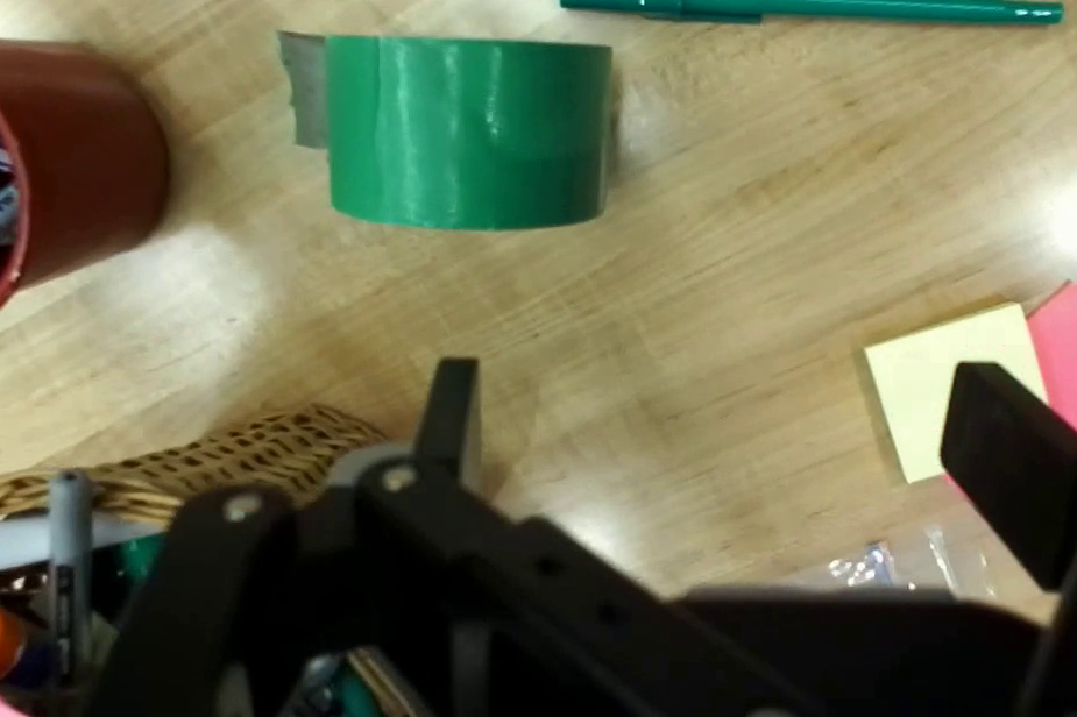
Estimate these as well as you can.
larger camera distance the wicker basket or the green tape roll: The wicker basket.
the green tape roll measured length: 0.099 metres.
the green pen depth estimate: 0.266 metres.
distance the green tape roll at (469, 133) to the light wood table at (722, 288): 0.126 metres.
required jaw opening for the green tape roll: 0.047 metres.
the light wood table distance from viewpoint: 0.303 metres.
